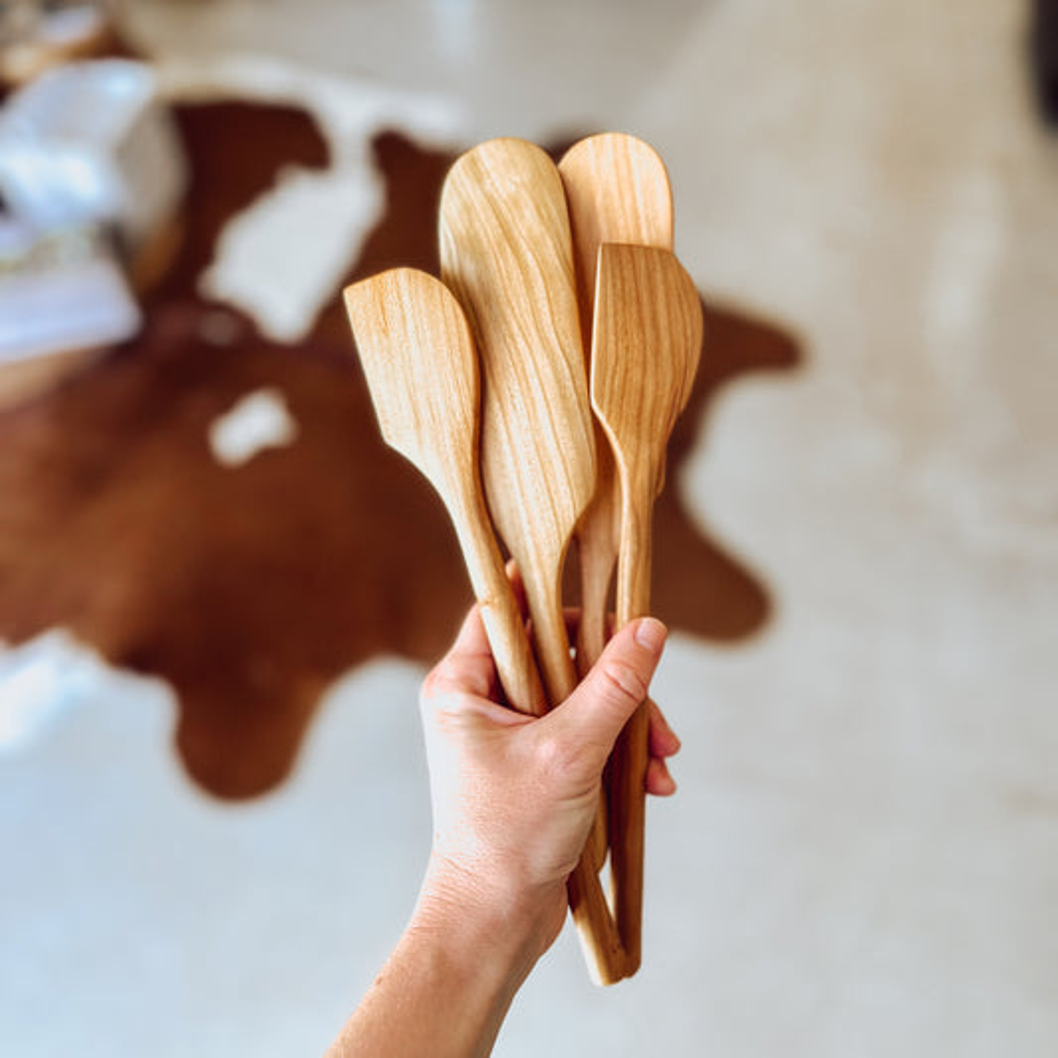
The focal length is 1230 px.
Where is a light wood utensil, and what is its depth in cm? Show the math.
Location: (530, 407)
Edge pixels: (495, 139), (602, 979)
Apparent size = √((602 − 495)² + (979 − 139)²) = 847 px
Actual size ≈ 31.0 cm
Distance from the camera = focal length × actual size ÷ apparent size = 1230 × 31.0 ÷ 847 = 45.0 cm
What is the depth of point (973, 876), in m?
0.66
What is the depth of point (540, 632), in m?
0.47
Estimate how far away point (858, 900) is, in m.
0.66
